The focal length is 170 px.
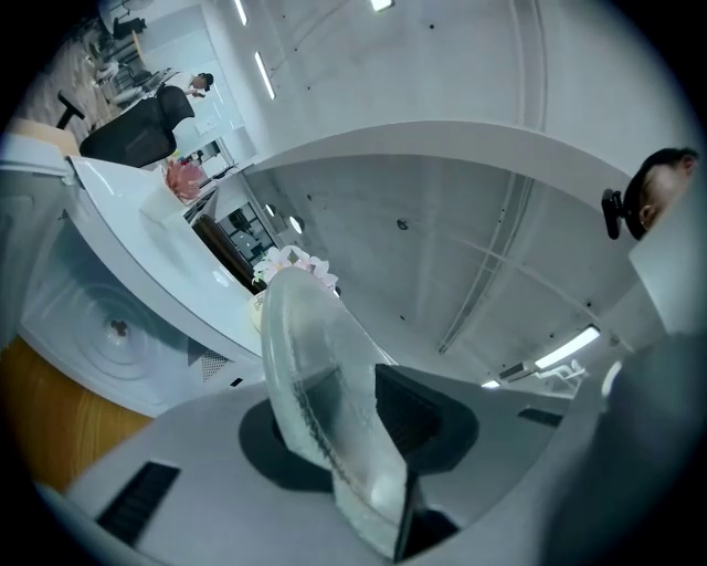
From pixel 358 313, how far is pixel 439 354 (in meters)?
2.598

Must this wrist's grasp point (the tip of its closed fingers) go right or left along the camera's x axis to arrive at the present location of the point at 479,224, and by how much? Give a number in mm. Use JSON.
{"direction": "right", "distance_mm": 1508}

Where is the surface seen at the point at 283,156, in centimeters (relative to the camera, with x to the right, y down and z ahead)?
(-103.3, -186.8, 197.7)

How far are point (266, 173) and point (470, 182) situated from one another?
4711 mm

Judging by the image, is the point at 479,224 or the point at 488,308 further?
the point at 488,308

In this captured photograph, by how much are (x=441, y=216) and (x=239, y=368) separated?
241.5 cm

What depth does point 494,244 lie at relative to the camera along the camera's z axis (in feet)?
5.506

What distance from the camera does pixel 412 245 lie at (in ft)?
8.584

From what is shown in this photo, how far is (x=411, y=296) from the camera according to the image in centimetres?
348.8

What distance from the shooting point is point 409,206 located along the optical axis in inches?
85.61

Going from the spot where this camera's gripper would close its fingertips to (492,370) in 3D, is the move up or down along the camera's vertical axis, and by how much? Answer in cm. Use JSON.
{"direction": "down", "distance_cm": 195.2}

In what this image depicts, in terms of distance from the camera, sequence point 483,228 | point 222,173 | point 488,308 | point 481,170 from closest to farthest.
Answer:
point 481,170, point 483,228, point 488,308, point 222,173

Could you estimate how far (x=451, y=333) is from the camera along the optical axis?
3.270m

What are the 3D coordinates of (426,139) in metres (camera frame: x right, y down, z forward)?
(0.411, -0.816, 0.723)

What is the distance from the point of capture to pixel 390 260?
3.222 meters

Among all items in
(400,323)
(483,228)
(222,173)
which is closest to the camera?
(483,228)

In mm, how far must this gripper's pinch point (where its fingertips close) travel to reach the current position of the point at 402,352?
4872

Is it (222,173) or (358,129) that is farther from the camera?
(222,173)

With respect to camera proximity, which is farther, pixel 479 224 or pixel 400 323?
pixel 400 323

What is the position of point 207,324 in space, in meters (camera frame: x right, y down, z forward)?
(-0.163, 0.045, 0.147)

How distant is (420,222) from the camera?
2.239 metres

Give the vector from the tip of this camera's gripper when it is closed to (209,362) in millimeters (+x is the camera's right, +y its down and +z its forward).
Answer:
(-243, 74, 96)

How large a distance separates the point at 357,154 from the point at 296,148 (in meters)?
1.059

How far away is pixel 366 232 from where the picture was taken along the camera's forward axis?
3.208 m

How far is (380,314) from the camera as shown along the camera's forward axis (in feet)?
15.969

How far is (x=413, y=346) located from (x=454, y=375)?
1.331 metres

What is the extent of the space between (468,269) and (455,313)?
1.091 meters
